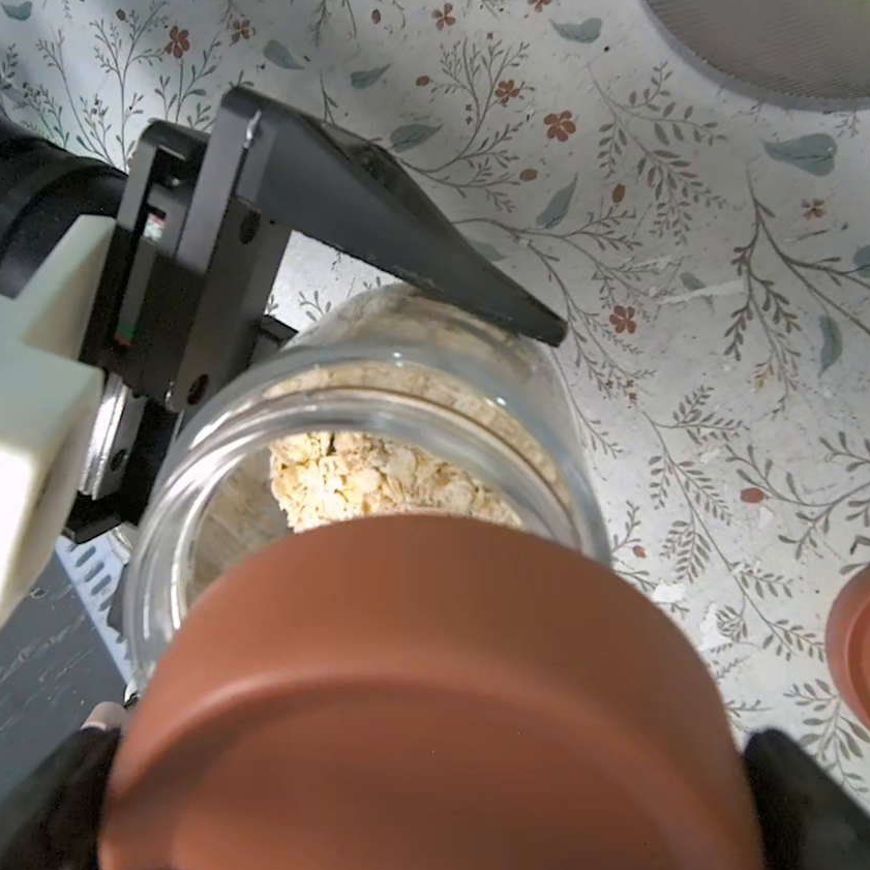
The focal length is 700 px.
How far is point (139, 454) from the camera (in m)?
0.175
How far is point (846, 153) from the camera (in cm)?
33.9
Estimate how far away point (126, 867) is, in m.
0.080
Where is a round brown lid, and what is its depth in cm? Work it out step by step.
Pixel: (430, 798)
Endpoints: (117, 762), (740, 762)
Apparent size = 740 - 117 = 623 px
True size ≈ 7.0 cm
Distance from the camera = focal length · true size / apparent size = 700 · 7.0 / 623 = 7.9 cm
